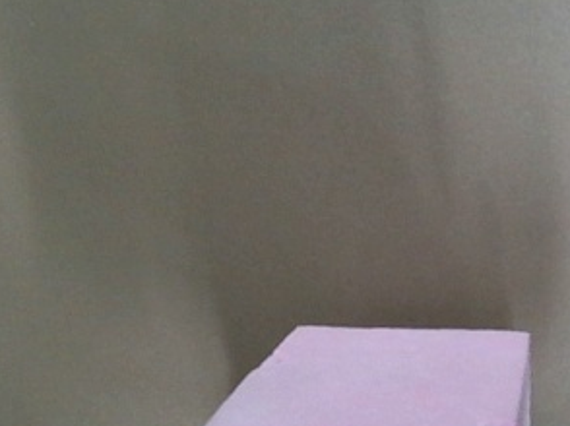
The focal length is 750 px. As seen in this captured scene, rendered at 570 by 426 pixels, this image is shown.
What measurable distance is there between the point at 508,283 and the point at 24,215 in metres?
0.142

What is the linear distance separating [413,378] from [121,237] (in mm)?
107

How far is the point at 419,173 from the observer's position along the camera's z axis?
19.6cm

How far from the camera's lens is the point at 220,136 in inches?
8.40

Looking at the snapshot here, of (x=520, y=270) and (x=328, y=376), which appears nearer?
(x=328, y=376)

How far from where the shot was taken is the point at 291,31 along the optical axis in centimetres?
20.4

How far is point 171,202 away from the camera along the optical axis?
0.722 ft

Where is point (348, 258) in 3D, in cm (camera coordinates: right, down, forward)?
(1.8, 1.2, 20.5)

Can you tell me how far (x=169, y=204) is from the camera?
220 mm

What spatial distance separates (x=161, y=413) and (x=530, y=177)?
0.126m

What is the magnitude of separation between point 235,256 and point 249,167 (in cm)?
2.5

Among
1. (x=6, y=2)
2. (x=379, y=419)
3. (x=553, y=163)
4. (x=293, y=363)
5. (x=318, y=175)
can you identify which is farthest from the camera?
(x=6, y=2)

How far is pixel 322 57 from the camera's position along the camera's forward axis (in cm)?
20.2

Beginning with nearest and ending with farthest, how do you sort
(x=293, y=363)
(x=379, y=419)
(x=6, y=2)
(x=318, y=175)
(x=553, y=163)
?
(x=379, y=419), (x=293, y=363), (x=553, y=163), (x=318, y=175), (x=6, y=2)

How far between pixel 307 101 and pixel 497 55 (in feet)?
0.171

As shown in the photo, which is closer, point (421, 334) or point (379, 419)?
point (379, 419)

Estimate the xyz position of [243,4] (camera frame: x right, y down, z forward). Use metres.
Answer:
(-0.011, -0.056, 0.208)

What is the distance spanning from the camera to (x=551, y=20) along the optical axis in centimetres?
18.1

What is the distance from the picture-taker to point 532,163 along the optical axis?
7.34 inches

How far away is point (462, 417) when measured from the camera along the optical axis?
13.4 cm

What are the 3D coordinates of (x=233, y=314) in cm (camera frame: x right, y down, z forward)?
(-1.4, 2.9, 21.7)

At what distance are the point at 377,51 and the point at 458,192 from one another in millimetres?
43

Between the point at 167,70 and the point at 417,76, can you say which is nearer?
the point at 417,76
